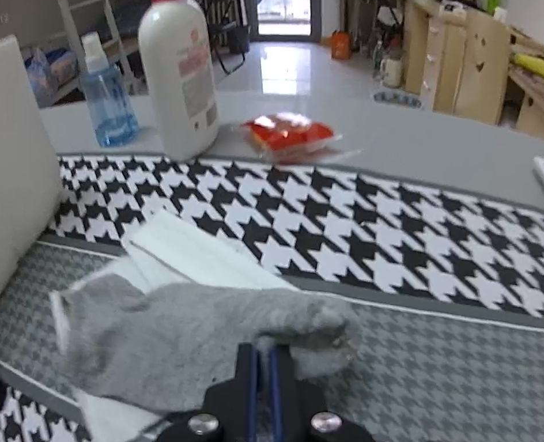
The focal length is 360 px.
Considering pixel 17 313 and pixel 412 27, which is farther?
pixel 412 27

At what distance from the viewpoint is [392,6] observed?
8.909 ft

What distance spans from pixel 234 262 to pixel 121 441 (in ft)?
0.396

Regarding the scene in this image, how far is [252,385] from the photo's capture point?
0.298 feet

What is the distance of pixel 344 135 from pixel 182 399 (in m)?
0.280

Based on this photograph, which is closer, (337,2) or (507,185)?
(507,185)

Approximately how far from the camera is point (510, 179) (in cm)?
28.5

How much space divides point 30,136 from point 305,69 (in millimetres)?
2834

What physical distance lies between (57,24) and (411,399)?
3533mm

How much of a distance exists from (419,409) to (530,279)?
0.440 ft

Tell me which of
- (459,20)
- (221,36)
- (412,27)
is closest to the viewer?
(459,20)

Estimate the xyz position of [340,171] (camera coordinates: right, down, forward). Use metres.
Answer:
(0.057, -0.042, 0.291)

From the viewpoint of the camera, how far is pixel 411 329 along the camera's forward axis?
0.179 m

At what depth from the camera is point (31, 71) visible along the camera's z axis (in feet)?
4.143

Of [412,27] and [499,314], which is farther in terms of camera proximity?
[412,27]

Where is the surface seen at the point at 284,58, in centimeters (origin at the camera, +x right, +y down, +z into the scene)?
(12.4, -149.7, 300.1)

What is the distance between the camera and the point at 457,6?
1.286 metres

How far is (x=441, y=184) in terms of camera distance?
277 mm

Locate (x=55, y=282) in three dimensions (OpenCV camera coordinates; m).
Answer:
(-0.154, 0.040, 0.215)

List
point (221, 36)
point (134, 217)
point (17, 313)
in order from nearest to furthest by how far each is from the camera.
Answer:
1. point (17, 313)
2. point (134, 217)
3. point (221, 36)

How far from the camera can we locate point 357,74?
8.613 feet

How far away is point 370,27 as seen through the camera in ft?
9.204

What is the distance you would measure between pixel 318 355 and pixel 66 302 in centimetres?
14.7
